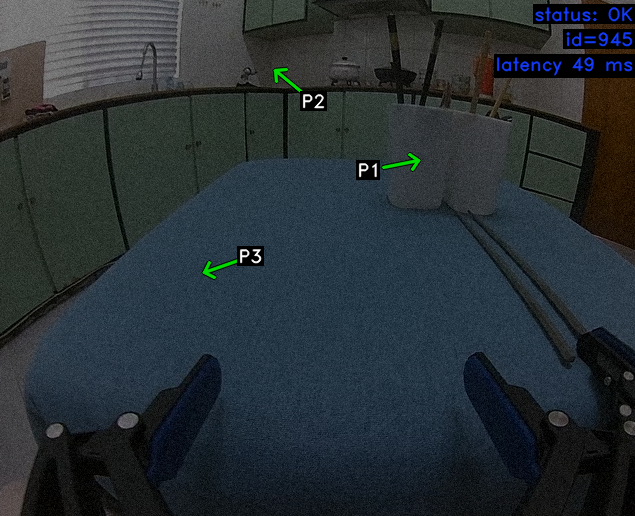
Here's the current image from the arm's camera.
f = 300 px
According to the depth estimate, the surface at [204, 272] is 0.216 m from the camera.
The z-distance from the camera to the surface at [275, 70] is 2.472 m.
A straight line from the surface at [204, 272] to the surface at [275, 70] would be 2.904 m long.
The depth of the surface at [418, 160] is 0.311 m.
